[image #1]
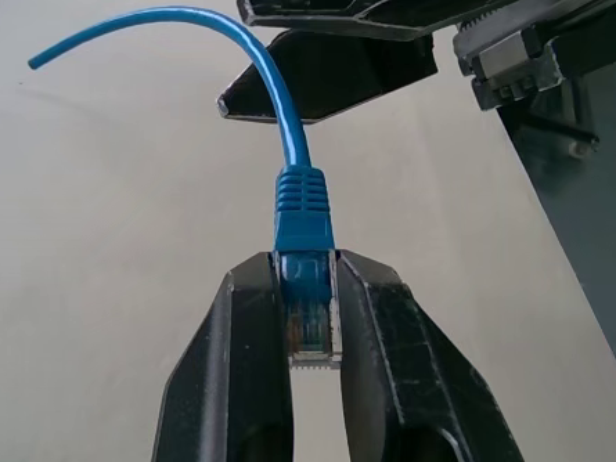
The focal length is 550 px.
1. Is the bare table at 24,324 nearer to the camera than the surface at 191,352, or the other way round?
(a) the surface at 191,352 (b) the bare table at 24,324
a
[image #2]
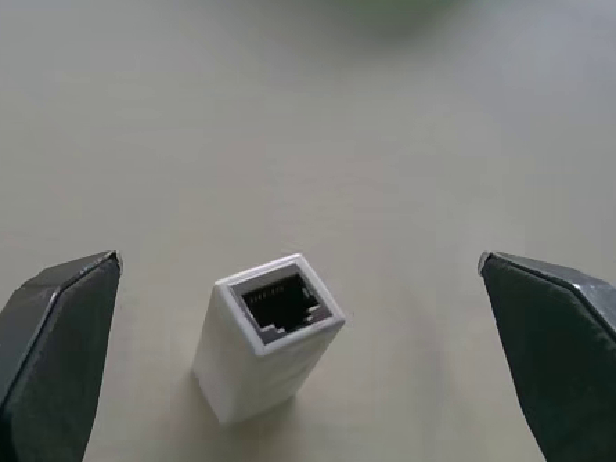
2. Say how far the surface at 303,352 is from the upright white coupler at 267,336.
1.2 centimetres
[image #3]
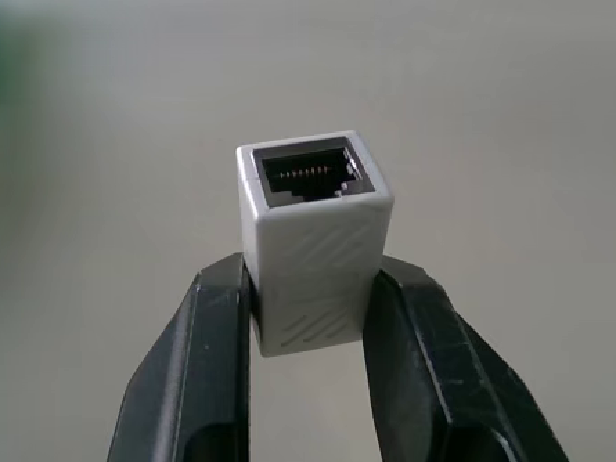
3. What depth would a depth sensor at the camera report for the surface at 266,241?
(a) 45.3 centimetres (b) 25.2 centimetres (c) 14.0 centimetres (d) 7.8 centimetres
d
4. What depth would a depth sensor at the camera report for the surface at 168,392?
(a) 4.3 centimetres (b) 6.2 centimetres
b
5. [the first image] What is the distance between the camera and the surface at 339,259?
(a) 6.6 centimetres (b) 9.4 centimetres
b
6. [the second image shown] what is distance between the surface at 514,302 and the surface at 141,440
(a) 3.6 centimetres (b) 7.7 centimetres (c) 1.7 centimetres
b
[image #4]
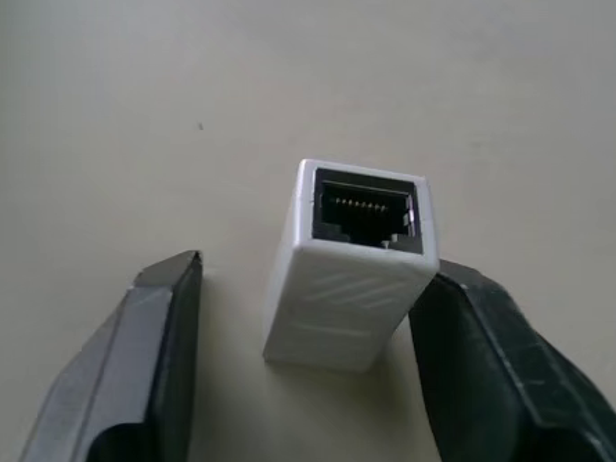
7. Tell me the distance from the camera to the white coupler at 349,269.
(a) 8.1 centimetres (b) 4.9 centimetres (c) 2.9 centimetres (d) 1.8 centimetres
a
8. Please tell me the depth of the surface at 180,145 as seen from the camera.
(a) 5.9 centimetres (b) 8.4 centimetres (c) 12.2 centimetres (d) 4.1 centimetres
c
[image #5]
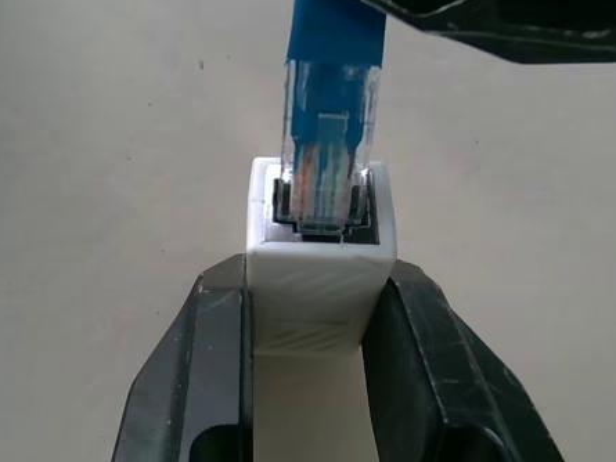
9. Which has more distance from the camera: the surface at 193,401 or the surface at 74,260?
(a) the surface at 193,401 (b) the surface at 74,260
b
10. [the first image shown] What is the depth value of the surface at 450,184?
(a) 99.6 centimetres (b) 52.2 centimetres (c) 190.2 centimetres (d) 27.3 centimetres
d
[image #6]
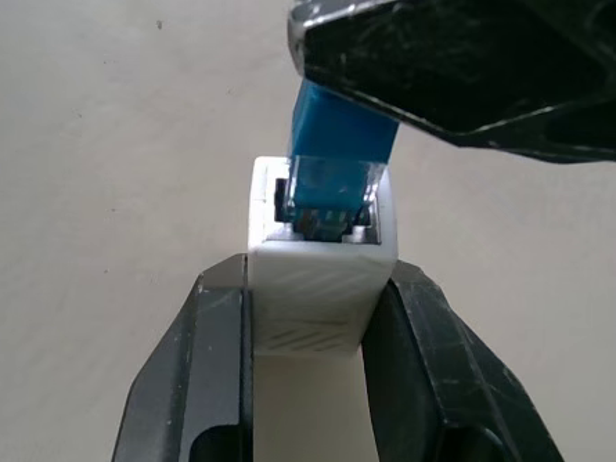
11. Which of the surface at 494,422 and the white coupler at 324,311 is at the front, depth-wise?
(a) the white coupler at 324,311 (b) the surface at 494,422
b
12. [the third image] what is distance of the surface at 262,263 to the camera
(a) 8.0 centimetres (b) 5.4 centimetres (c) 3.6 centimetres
a
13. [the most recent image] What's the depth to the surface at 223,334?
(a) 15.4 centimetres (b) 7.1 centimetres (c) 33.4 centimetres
b
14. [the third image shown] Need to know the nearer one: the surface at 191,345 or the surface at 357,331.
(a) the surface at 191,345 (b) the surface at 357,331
a
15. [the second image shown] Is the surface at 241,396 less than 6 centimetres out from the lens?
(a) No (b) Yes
a
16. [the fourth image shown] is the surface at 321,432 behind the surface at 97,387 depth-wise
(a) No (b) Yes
b
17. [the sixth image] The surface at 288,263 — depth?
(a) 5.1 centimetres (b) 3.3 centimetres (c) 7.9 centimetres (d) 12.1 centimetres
c
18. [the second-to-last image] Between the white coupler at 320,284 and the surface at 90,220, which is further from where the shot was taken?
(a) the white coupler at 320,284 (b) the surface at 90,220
b
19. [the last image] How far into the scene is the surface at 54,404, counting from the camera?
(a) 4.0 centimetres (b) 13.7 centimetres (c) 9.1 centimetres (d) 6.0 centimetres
c
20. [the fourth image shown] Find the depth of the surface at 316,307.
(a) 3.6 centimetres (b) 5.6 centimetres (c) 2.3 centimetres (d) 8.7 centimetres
d
